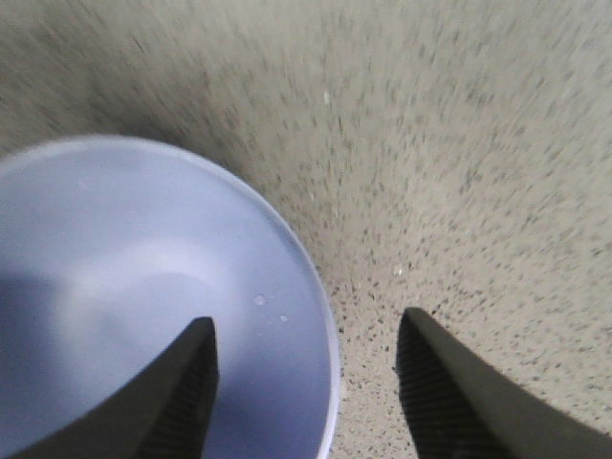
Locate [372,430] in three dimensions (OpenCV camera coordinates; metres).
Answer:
(0.029, 0.097, 0.216)

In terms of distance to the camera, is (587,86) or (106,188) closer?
(106,188)

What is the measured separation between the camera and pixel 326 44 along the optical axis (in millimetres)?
237

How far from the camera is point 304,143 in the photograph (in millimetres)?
231

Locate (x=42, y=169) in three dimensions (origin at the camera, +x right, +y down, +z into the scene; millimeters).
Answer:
(-91, -17, 161)

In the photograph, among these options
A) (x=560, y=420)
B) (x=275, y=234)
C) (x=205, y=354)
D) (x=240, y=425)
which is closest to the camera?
(x=560, y=420)

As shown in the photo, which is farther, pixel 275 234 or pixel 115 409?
pixel 275 234

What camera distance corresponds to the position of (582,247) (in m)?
0.225

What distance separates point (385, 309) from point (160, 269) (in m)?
0.106

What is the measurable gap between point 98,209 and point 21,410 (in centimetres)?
7.8

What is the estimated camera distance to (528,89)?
23.5cm

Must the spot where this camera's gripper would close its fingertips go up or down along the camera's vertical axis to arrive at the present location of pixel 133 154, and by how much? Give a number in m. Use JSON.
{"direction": "up", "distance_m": 0.054}

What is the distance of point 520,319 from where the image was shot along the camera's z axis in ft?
0.727

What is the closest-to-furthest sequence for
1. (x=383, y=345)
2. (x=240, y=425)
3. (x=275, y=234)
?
(x=275, y=234), (x=240, y=425), (x=383, y=345)

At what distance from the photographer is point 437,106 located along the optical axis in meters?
0.234

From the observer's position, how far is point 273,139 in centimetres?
23.1

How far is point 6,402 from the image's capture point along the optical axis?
0.556ft

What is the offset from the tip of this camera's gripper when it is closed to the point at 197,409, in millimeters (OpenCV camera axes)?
(-23, 7, -22)

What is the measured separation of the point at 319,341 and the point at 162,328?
91mm

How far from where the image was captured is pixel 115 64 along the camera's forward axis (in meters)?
0.234

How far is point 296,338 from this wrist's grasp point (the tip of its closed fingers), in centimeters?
6.3

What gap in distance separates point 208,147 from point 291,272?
0.087m

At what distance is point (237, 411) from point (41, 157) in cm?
12.5

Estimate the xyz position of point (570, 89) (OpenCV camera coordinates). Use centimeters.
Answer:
(12.9, -6.5, 23.4)

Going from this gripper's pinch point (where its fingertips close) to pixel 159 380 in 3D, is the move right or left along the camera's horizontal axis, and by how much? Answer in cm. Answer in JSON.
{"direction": "left", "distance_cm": 2.7}

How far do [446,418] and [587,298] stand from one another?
17.4cm

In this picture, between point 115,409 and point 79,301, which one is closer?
point 115,409
